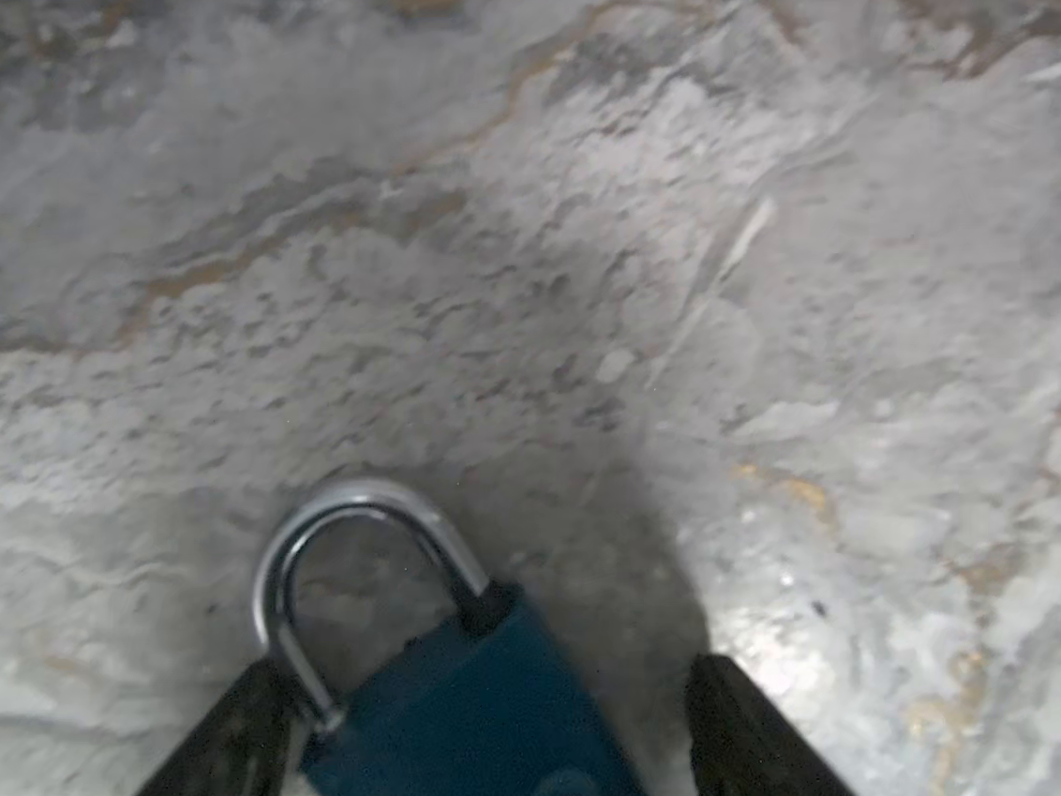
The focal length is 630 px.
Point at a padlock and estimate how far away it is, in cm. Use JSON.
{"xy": [474, 781], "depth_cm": 8.2}
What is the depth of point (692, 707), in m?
0.094
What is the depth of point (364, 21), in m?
0.088
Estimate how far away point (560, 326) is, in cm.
9.1
